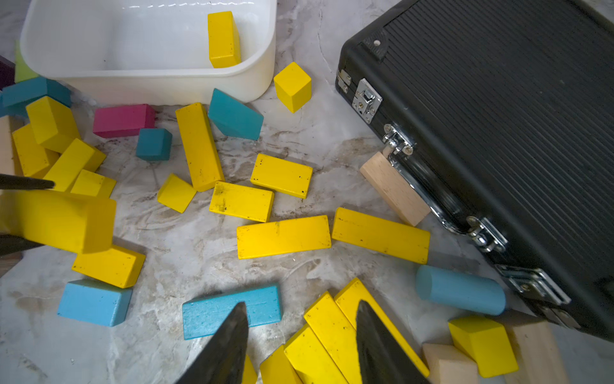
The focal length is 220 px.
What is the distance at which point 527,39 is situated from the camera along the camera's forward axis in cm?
19.1

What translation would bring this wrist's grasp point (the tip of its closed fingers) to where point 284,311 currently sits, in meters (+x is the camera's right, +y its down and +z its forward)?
(-0.018, 0.058, 0.114)

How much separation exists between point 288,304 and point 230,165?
0.150m

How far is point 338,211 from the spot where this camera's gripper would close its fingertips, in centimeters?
12.6

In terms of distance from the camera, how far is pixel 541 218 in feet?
0.525

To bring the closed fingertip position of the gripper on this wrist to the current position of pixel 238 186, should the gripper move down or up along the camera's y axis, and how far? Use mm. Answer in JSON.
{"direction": "up", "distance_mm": 55}

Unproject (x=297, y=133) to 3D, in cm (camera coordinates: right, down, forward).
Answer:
(-0.5, -6.1, 24.7)

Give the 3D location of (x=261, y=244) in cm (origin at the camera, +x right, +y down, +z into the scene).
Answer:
(-4.0, 4.8, 20.8)

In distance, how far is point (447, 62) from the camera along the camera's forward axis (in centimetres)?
18.9

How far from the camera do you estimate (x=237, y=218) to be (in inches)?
9.03

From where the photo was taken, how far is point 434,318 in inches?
7.99

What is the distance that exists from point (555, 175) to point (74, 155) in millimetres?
449

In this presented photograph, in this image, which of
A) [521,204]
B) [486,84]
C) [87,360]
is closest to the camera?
[521,204]

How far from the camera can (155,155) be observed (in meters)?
0.232

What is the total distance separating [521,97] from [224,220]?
0.953 feet

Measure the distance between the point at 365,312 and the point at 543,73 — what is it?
24.9 centimetres

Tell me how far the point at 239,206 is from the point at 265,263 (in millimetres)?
60

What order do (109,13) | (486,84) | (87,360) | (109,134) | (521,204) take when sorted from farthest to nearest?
1. (109,13)
2. (109,134)
3. (87,360)
4. (486,84)
5. (521,204)

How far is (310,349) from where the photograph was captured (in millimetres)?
188

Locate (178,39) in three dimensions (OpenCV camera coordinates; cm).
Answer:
(-15.7, -17.8, 27.2)

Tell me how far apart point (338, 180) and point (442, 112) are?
0.107 metres

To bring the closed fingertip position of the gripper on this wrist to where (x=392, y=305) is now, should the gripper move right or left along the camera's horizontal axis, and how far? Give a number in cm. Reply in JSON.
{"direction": "right", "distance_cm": 8.6}

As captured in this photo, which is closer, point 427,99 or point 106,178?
point 427,99

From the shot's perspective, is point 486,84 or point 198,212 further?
point 198,212

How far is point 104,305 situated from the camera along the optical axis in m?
0.202

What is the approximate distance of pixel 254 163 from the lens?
24.2 centimetres

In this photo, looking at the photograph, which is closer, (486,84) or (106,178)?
(486,84)
